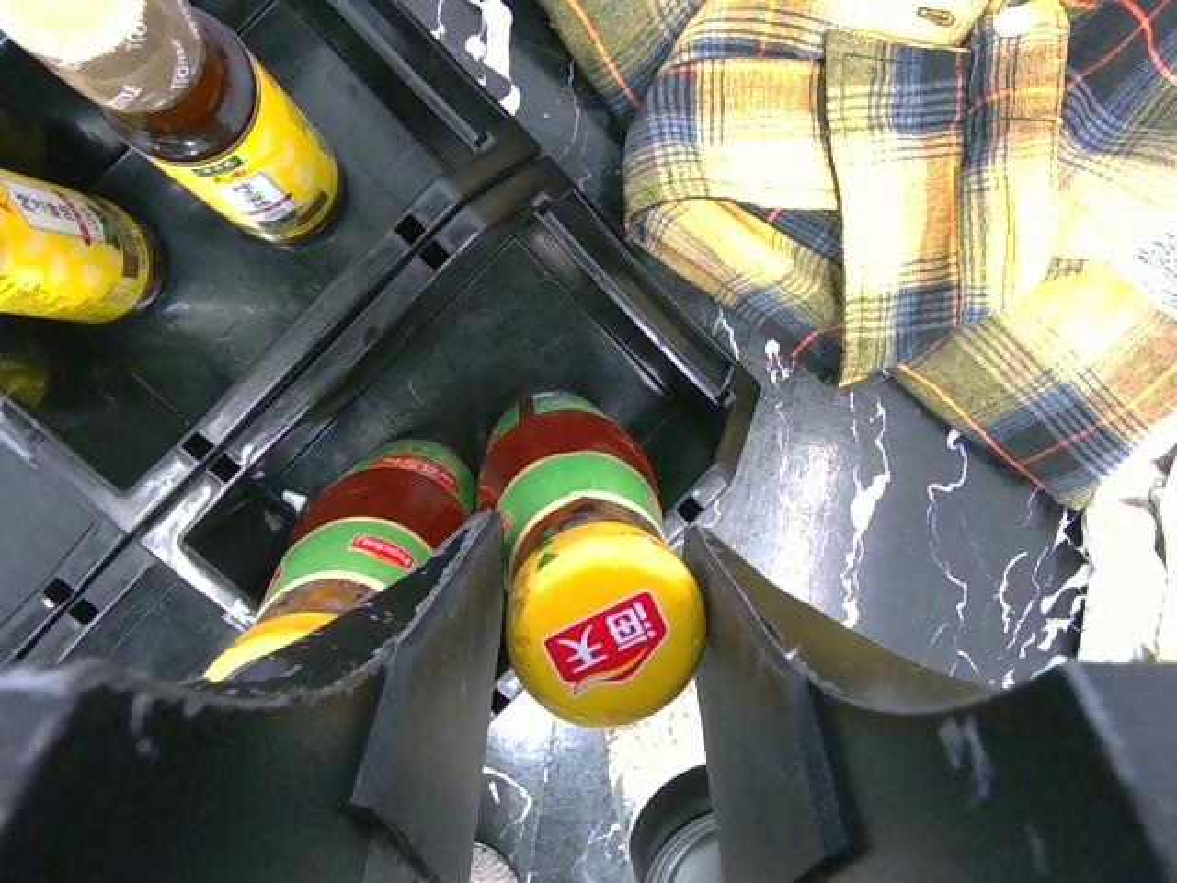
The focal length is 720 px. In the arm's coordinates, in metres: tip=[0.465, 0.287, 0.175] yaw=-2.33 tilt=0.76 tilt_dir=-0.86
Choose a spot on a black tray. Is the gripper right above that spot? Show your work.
Black tray: pixel (157, 387)
Going straight down, the gripper lands at: (587, 543)
Offset right in the image ≈ -0.157 m
Offset up in the image ≈ 0.029 m
Image right, in the arm's axes = (cos(yaw), sin(yaw)) = (cos(-2.33), sin(-2.33)) = (-0.688, -0.725)
Image up, in the arm's axes = (-sin(yaw), cos(yaw)) = (0.725, -0.688)
Move = offset right · image right + offset up · image up = -0.157 · (-0.688, -0.725) + 0.029 · (0.725, -0.688) = (0.129, 0.094) m
Goal = tip + move = (0.465, 0.287) + (0.129, 0.094) = (0.594, 0.381) m
Distance to move = √(0.129² + 0.094²) = 0.160 m
Lined up (within 0.02 m)? 0.160 ≥ 0.02, so no
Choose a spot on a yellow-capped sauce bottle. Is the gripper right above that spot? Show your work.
Yellow-capped sauce bottle: pixel (181, 91)
Going straight down, the gripper lands at: (587, 543)
Offset right in the image ≈ -0.083 m
Offset up in the image ≈ 0.095 m
Image right, in the arm's axes = (cos(yaw), sin(yaw)) = (cos(-2.33), sin(-2.33)) = (-0.688, -0.725)
Image up, in the arm's axes = (-sin(yaw), cos(yaw)) = (0.725, -0.688)
Move = offset right · image right + offset up · image up = -0.083 · (-0.688, -0.725) + 0.095 · (0.725, -0.688) = (0.126, -0.005) m
Goal = tip + move = (0.465, 0.287) + (0.126, -0.005) = (0.591, 0.282) m
Distance to move = √(0.126² + (-0.005)²) = 0.126 m
Lined up (within 0.02 m)? 0.126 ≥ 0.02, so no
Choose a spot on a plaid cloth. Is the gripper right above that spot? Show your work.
Plaid cloth: pixel (925, 184)
Going straight down, the gripper lands at: (587, 543)
Offset right in the image ≈ 0.135 m
Offset up in the image ≈ 0.102 m
Image right, in the arm's axes = (cos(yaw), sin(yaw)) = (cos(-2.33), sin(-2.33)) = (-0.688, -0.725)
Image up, in the arm's axes = (-sin(yaw), cos(yaw)) = (0.725, -0.688)
Move = offset right · image right + offset up · image up = 0.135 · (-0.688, -0.725) + 0.102 · (0.725, -0.688) = (-0.019, -0.168) m
Goal = tip + move = (0.465, 0.287) + (-0.019, -0.168) = (0.446, 0.119) m
Distance to move = √((-0.019)² + (-0.168)²) = 0.169 m
Lined up (within 0.02 m)? 0.169 ≥ 0.02, so no
